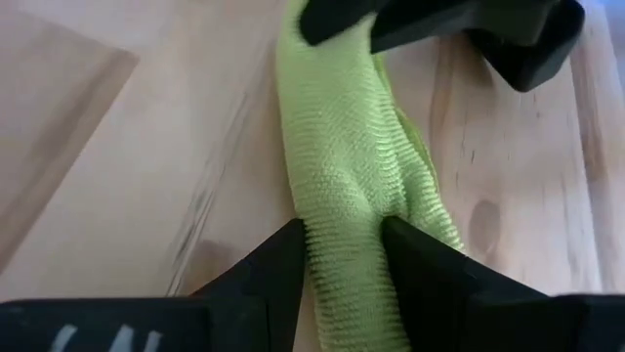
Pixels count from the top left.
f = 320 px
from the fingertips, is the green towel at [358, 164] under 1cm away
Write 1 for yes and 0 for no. 0
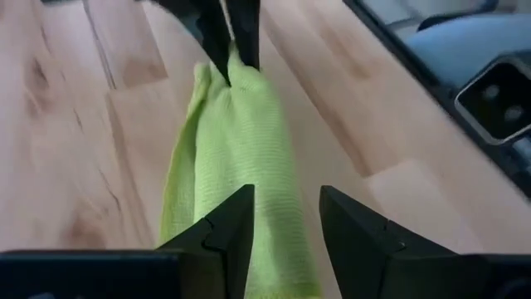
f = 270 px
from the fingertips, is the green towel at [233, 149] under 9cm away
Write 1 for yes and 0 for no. 1
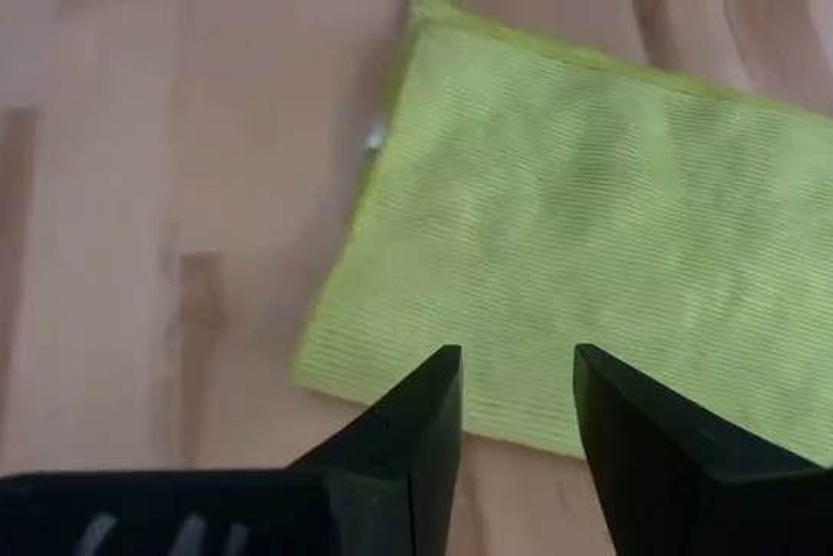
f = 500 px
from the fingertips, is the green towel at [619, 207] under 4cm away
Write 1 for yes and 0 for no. 0
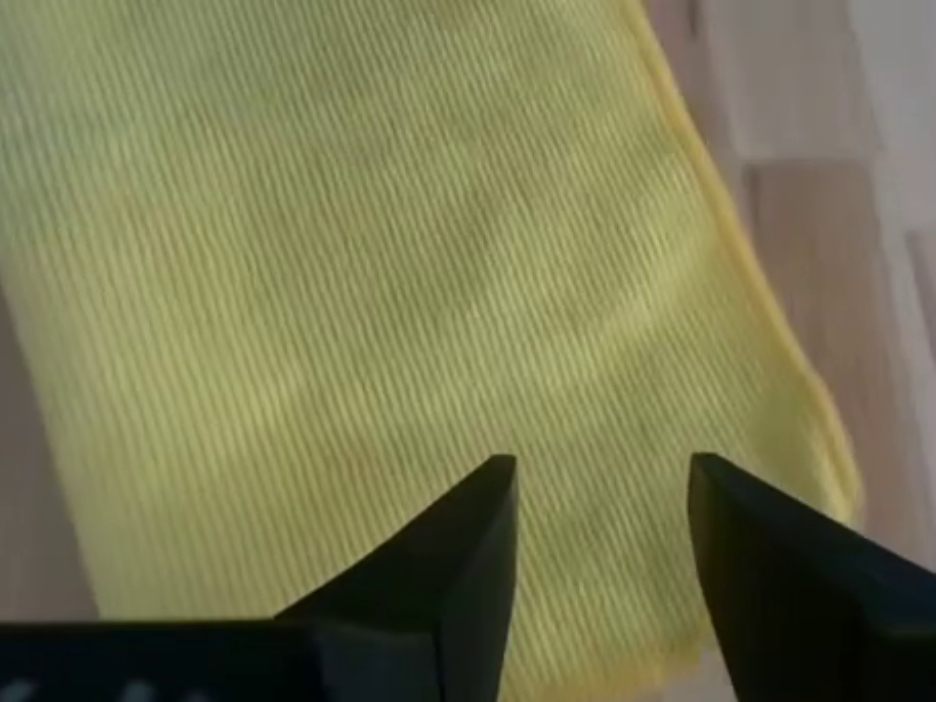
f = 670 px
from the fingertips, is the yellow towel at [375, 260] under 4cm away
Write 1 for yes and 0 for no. 0
